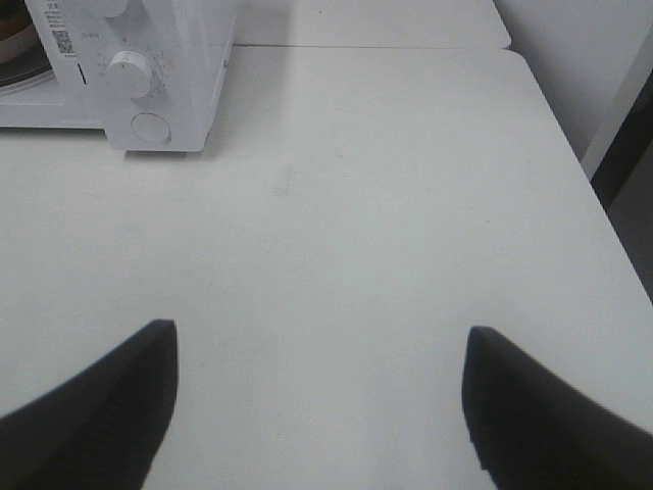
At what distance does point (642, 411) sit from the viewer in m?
0.35

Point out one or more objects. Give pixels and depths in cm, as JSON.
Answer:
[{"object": "table", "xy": [336, 205], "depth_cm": 48.8}, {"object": "dials", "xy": [132, 74], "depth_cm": 43.8}]

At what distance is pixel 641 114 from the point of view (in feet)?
1.96

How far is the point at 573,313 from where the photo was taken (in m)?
0.41

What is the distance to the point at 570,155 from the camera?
0.55 meters

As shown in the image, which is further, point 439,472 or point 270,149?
point 270,149

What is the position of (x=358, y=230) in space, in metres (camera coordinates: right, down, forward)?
(0.030, 0.004, 0.466)

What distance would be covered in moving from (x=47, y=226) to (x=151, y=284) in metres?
0.13

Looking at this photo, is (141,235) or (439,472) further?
(141,235)

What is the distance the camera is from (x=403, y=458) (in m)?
0.33

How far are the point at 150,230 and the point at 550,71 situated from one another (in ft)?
1.84

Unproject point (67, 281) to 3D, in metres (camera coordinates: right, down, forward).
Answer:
(-0.214, 0.046, 0.425)

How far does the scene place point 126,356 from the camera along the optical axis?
3.71 inches

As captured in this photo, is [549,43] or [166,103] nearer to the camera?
[166,103]

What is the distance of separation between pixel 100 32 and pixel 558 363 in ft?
1.46

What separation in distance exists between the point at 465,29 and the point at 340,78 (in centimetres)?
21.9

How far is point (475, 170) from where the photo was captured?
20.65 inches

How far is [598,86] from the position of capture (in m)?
0.61
